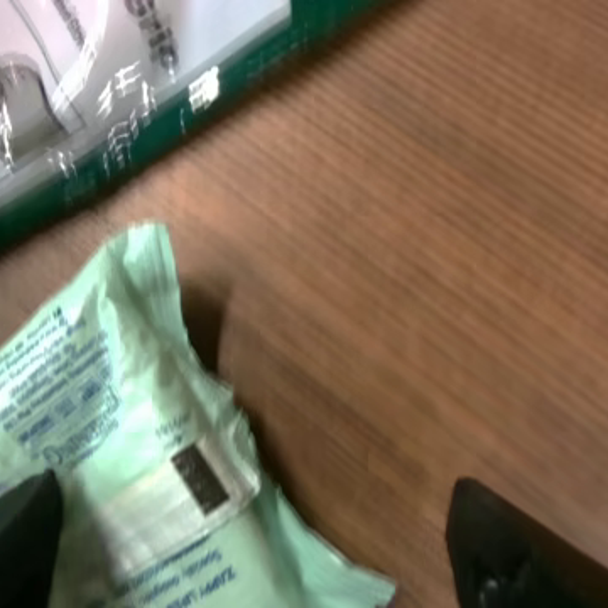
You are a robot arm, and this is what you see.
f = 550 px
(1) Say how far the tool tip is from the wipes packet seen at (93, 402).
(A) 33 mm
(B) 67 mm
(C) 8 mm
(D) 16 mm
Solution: A
